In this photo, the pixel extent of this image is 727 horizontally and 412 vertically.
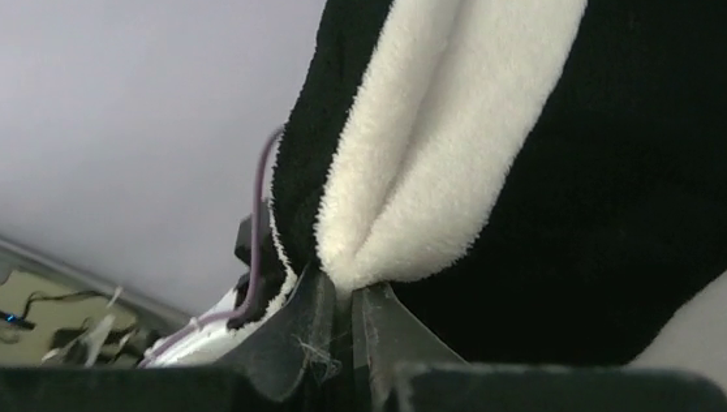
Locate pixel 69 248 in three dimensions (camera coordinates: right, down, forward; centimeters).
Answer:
(-43.3, 6.2, 81.7)

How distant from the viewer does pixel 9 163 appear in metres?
0.72

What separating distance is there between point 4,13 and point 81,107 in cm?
13.6

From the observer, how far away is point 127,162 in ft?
2.53

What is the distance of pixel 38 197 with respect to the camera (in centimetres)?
76.1

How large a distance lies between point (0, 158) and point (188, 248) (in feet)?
0.94

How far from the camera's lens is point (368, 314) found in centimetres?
9.6

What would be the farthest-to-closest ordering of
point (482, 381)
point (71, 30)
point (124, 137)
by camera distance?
1. point (124, 137)
2. point (71, 30)
3. point (482, 381)

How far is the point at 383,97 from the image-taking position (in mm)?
121

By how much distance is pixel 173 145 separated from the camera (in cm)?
77.9

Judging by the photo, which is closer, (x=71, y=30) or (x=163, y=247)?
(x=71, y=30)

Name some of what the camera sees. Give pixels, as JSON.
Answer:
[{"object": "striped pillowcase", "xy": [573, 103]}]

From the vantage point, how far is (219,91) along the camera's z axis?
30.23 inches

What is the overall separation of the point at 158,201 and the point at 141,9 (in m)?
0.28

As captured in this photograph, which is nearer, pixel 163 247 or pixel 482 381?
pixel 482 381

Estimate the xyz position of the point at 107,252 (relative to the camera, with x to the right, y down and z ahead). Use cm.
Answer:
(-38.6, 7.0, 84.0)

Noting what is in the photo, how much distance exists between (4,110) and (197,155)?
24.6cm

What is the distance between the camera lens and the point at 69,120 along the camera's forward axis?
71.5cm
